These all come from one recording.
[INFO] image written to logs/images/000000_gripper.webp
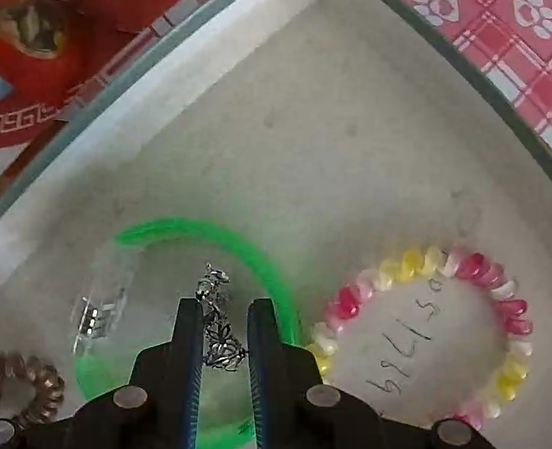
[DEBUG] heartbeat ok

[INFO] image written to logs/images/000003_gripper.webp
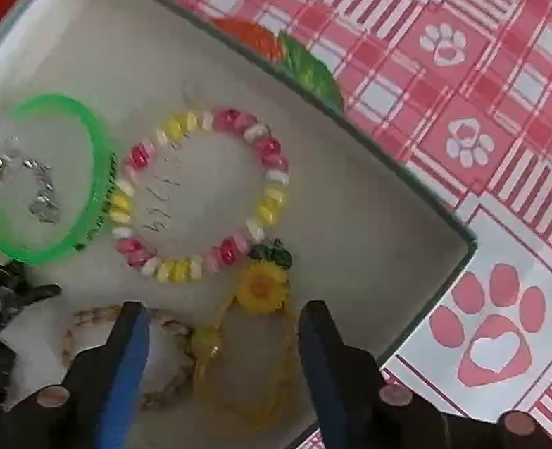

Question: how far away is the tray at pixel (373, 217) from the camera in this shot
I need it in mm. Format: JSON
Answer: {"answer_mm": 151}

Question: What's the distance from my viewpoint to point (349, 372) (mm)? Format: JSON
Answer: {"answer_mm": 91}

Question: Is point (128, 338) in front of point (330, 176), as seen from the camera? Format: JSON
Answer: {"answer": true}

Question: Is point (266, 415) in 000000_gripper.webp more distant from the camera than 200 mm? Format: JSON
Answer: {"answer": false}

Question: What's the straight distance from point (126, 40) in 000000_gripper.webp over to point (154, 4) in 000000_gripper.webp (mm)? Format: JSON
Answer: {"answer_mm": 71}

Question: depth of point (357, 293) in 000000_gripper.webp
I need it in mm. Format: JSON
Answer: {"answer_mm": 125}

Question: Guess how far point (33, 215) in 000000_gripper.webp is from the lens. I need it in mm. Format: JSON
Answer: {"answer_mm": 134}

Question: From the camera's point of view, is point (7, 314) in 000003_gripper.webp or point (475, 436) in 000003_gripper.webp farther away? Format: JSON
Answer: {"answer": "point (7, 314) in 000003_gripper.webp"}

